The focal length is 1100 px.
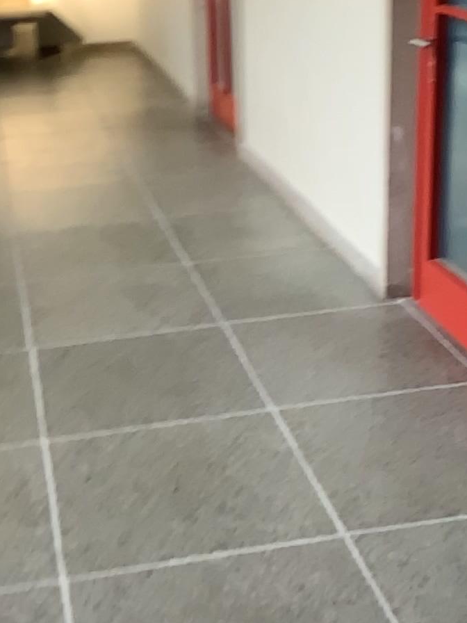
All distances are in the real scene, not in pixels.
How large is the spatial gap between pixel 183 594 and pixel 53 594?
0.30m

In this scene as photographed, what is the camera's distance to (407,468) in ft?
9.97

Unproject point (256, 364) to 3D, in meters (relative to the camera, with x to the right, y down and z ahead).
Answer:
(0.08, 0.17, 3.68)

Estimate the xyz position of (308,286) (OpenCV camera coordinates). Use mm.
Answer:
(292, -99, 4313)

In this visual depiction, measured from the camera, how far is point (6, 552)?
274 cm

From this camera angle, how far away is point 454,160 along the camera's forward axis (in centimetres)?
397

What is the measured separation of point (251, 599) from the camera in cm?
255

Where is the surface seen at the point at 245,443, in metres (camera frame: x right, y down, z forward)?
(0.04, 0.37, 3.20)

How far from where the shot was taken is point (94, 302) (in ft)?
13.9

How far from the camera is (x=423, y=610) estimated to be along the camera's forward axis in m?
2.49

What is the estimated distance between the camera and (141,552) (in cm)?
272

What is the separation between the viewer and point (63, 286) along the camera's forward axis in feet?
14.5

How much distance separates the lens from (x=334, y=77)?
436 centimetres
